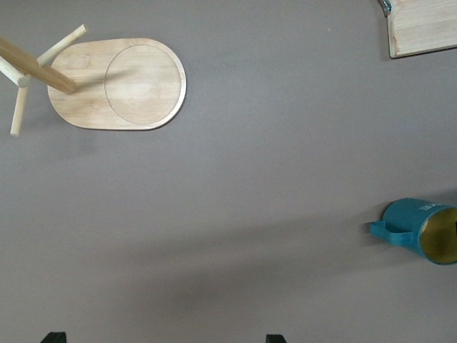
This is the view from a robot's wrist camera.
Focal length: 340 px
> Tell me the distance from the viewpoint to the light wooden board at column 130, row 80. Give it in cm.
52.0 cm, roughly.
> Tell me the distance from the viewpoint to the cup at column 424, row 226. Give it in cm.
45.2 cm, roughly.
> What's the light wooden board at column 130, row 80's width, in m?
I'd say 0.170 m.
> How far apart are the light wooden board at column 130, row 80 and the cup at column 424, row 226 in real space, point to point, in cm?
It's about 47.1 cm.
